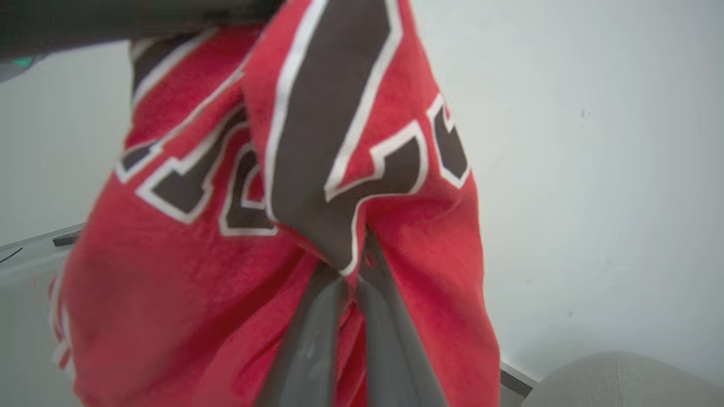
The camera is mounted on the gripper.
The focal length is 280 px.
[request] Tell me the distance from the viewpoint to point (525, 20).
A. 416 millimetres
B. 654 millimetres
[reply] A. 416 millimetres
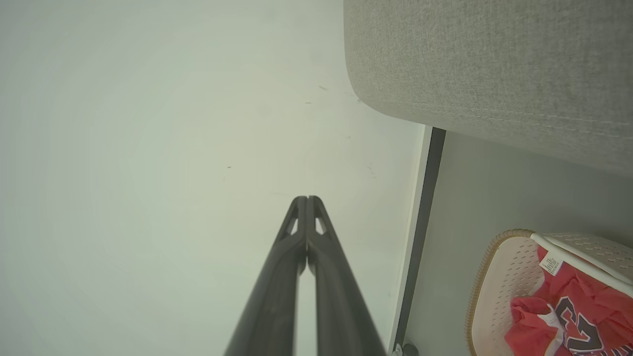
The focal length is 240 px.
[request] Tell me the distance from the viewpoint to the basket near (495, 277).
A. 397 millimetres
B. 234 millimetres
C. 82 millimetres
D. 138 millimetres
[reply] A. 397 millimetres
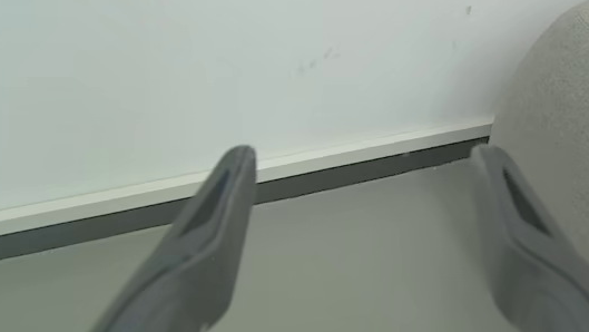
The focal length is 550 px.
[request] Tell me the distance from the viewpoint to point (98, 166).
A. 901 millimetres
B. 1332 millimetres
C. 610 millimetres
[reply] C. 610 millimetres
